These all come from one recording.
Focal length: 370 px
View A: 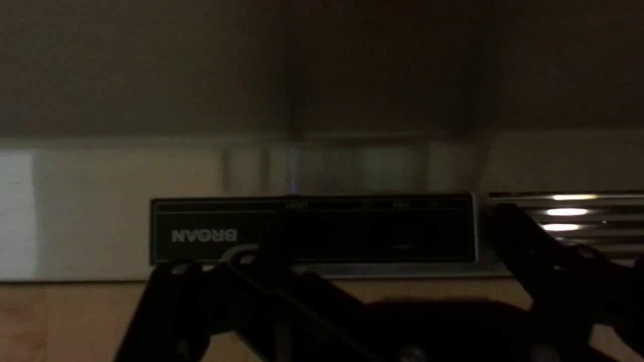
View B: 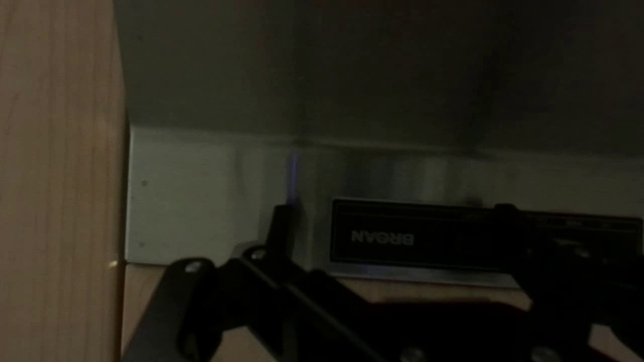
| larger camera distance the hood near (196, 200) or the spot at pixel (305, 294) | the hood near (196, 200) |
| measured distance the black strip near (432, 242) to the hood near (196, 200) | 4.4 inches |
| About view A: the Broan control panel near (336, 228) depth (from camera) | 6.4 inches |
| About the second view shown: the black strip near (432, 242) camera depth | 6.7 inches |
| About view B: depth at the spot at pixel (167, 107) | 6.1 inches |
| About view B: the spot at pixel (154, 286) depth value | 6.8 inches |
